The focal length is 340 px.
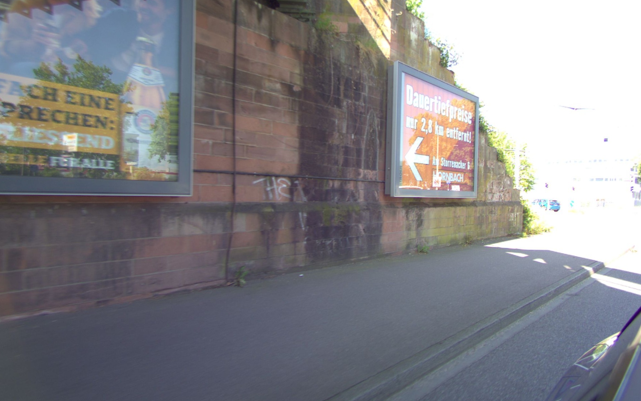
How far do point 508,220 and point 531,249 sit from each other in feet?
9.83

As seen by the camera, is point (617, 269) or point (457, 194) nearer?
point (617, 269)

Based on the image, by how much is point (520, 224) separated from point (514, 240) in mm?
1773

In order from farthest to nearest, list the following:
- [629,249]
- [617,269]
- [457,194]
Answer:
1. [457,194]
2. [629,249]
3. [617,269]

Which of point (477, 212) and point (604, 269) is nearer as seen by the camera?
point (604, 269)

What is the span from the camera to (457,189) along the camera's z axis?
5471 cm

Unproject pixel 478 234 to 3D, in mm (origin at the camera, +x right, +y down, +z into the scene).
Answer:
(4924, 954, 9604)

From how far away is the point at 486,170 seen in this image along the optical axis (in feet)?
33.0

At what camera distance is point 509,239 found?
417 inches

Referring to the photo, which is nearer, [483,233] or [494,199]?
[483,233]

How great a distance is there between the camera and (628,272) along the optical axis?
6739mm

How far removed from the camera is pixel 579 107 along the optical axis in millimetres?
32151

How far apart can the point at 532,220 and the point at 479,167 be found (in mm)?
5012

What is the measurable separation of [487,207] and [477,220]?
74cm

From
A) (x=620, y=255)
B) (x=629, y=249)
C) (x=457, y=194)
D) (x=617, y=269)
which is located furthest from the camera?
(x=457, y=194)

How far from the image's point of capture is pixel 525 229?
495 inches

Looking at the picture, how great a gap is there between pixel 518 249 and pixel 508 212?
3.21 m

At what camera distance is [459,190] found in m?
54.6

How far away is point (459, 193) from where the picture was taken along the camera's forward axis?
54.7 metres

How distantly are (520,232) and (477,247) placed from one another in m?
4.77

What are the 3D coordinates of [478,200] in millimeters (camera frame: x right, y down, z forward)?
(5379, 0, 10446)

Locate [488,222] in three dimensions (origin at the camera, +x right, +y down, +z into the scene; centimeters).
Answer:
(574, 66, 1056)

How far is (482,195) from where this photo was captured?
980 centimetres
